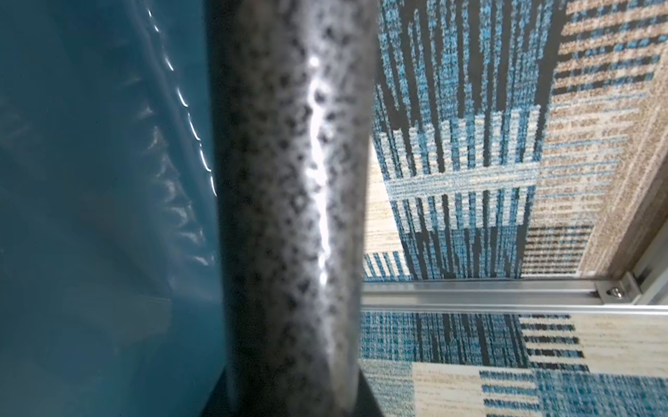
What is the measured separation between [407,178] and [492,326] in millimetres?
277

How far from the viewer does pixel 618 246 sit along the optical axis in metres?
0.448

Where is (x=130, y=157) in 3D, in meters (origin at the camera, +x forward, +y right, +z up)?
(0.177, -0.110, 0.026)

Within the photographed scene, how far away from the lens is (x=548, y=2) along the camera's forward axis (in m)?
0.231

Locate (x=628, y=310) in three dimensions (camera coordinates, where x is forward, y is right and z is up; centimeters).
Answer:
(49.4, 36.2, -11.4)

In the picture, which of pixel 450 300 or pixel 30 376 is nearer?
pixel 30 376

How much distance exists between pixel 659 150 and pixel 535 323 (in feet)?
0.896

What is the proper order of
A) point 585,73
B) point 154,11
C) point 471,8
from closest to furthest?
point 154,11 < point 471,8 < point 585,73

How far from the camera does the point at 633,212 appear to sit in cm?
39.5

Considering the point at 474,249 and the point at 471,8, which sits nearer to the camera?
the point at 471,8

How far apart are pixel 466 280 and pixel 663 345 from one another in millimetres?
214

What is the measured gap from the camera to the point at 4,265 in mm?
120

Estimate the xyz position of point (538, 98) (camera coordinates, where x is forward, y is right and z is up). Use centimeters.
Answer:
(29.1, 16.2, 8.5)

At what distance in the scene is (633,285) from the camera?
467mm

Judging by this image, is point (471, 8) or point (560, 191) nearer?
point (471, 8)

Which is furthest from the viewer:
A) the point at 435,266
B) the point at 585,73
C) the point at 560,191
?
the point at 435,266

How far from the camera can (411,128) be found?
323 millimetres

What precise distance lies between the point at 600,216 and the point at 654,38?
0.678 ft

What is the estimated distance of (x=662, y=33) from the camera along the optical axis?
0.245 meters

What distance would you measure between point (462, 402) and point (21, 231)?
1.702 feet

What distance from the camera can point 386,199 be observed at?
0.411m

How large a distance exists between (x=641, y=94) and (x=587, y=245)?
216 millimetres

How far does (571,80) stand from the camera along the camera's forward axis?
10.91 inches
